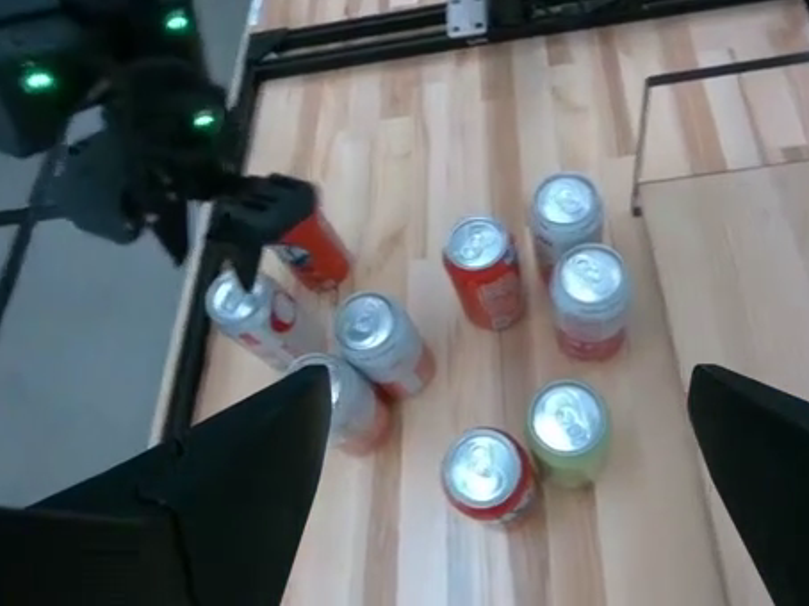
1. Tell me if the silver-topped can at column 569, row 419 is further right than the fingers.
yes
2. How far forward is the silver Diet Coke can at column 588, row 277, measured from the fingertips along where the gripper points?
34 centimeters
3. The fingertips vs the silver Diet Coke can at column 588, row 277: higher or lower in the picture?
lower
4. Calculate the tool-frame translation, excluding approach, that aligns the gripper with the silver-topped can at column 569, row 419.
right 7 centimeters, then down 17 centimeters
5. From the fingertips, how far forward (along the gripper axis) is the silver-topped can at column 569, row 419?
25 centimeters
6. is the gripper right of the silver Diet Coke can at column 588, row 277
no
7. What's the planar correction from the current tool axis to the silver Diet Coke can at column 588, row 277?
right 9 centimeters, then down 9 centimeters
